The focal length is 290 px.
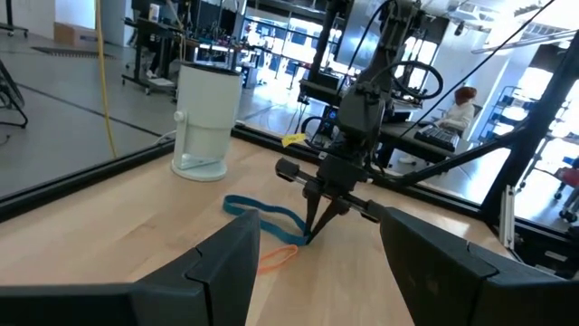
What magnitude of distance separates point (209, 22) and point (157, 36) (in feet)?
2.542

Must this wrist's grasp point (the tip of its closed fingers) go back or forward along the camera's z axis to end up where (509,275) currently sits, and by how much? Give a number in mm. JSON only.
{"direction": "back", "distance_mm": 52}

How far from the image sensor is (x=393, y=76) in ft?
1.551

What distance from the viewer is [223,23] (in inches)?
172.36

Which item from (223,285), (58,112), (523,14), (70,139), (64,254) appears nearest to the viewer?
(223,285)

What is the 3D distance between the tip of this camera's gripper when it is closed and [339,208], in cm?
33.6

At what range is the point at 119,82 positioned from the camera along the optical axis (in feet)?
13.916

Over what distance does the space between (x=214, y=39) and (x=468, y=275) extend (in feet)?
16.039

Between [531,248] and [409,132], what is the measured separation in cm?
65.3

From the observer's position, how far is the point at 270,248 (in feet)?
1.343

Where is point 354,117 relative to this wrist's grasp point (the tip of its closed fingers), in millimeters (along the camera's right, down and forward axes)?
(72, -83, 277)

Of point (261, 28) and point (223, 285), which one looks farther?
point (261, 28)

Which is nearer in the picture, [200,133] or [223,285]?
[223,285]

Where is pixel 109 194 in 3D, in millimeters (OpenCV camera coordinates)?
(-267, 41, 424)

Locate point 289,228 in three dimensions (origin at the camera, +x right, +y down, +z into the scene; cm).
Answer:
(-0.4, 9.9, 46.5)

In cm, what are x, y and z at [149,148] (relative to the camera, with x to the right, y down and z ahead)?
(-27.4, -3.5, 56.3)

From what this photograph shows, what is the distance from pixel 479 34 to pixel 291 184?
520.0 centimetres

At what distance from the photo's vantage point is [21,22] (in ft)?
14.587

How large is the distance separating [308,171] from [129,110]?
323.7 cm

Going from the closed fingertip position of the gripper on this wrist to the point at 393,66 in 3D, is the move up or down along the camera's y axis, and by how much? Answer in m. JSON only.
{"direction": "up", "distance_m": 0.179}

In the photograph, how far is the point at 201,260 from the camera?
0.067m

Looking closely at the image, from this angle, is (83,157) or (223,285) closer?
(223,285)

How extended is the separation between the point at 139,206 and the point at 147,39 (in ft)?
15.377

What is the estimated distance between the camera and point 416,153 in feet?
3.843

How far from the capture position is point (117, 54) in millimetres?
4968

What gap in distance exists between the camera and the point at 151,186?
0.471 metres

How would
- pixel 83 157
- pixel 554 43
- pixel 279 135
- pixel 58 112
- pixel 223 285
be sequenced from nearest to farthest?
pixel 223 285
pixel 279 135
pixel 83 157
pixel 58 112
pixel 554 43
